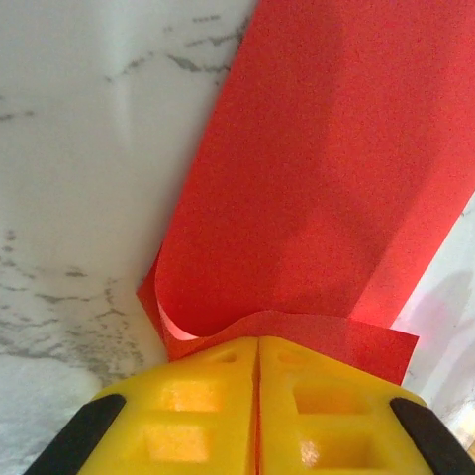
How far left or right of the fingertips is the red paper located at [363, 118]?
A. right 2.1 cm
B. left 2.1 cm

A.

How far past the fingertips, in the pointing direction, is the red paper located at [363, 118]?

1.3 cm.

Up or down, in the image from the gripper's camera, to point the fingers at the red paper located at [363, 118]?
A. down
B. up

B.

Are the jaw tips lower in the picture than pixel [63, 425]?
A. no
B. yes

A.

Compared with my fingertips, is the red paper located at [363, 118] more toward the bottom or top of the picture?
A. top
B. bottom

A.

